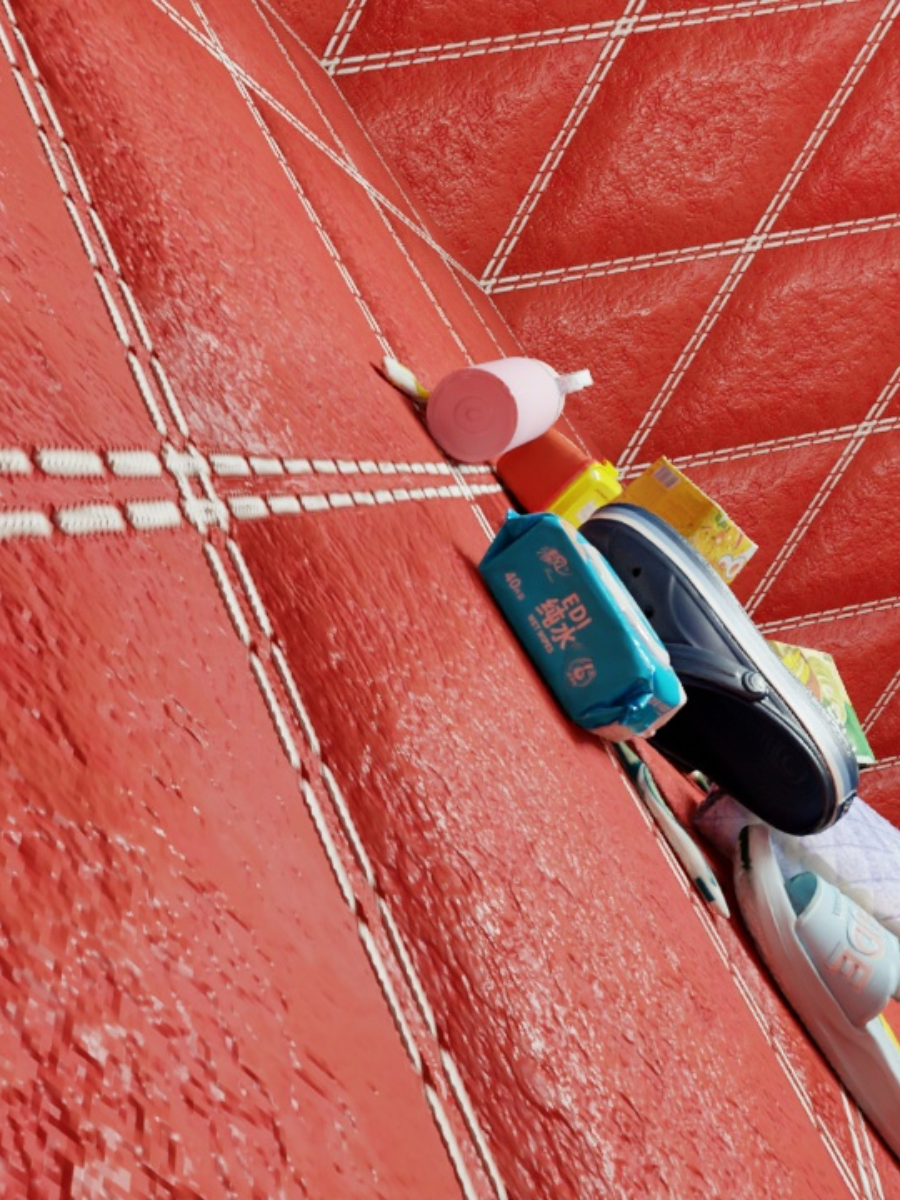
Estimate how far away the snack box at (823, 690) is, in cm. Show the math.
Edges: (780, 641), (874, 764)
Real size across the view: about 13.2 cm
Size in the image = sqrt((874 - 780)^2 + (764 - 641)^2) = 155 px
Focal length: about 1530 px
Depth = focal length * real size / size in the image = 1530 * 13.2 / 155 = 130.3 cm
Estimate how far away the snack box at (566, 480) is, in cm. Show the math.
Edges: (518, 507), (591, 456)
Real size across the view: about 7.3 cm
Size in the image = sqrt((591 - 518)^2 + (507 - 456)^2) = 89 px
Depth = focal length * real size / size in the image = 1530 * 7.3 / 89 = 125.5 cm
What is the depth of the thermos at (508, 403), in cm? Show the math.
Edges: (442, 450), (590, 372)
Real size across the view: about 12.4 cm
Size in the image = sqrt((590 - 442)^2 + (450 - 372)^2) = 167 px
Depth = focal length * real size / size in the image = 1530 * 12.4 / 167 = 113.6 cm
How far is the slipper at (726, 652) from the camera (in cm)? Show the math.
Edges: (581, 526), (823, 831)
Real size across the view: about 24.8 cm
Size in the image = sqrt((823 - 581)^2 + (831 - 526)^2) = 389 px
Depth = focal length * real size / size in the image = 1530 * 24.8 / 389 = 97.5 cm
